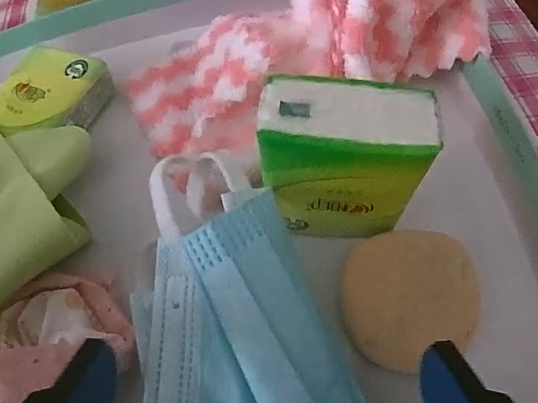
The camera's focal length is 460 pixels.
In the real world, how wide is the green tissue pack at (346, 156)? 4.5 cm
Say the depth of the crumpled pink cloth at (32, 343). 13.0 cm
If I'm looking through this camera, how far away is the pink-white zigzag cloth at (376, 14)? 15.5 cm
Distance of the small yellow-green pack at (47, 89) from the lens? 17.5 cm
